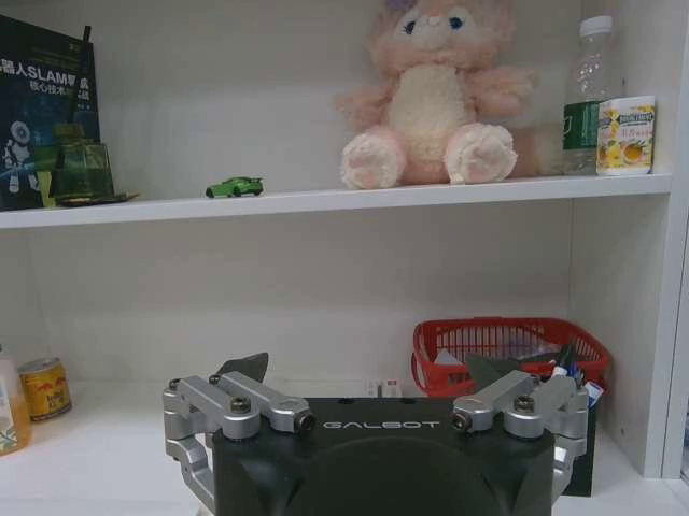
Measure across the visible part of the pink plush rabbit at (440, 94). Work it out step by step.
Actual size ≈ 23.6 cm
Opposite edges: (343, 94), (530, 94)
Size in pixels = 530 − 343 = 187 px
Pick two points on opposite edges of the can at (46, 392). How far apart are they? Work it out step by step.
Actual size ≈ 9.9 cm
Opposite edges: (39, 359), (53, 418)
Size in pixels = √((53 − 39)² + (418 − 359)²) = 61 px
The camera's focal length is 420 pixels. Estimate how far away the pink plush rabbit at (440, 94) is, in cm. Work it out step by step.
Distance = focal length × actual size / size in pixels = 420 × 23.6 / 187 = 53.0 cm
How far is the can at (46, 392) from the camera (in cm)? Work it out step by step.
Distance = focal length × actual size / size in pixels = 420 × 9.9 / 61 = 68.2 cm
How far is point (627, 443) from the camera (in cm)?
52.2
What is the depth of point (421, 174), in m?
0.537
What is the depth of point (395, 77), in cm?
57.0
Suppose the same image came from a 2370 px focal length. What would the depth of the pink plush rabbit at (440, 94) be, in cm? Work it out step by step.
Distance = focal length × actual size / size in pixels = 2370 × 23.6 / 187 = 299.1 cm
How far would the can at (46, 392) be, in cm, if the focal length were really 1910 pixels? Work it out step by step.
Distance = focal length × actual size / size in pixels = 1910 × 9.9 / 61 = 310.0 cm
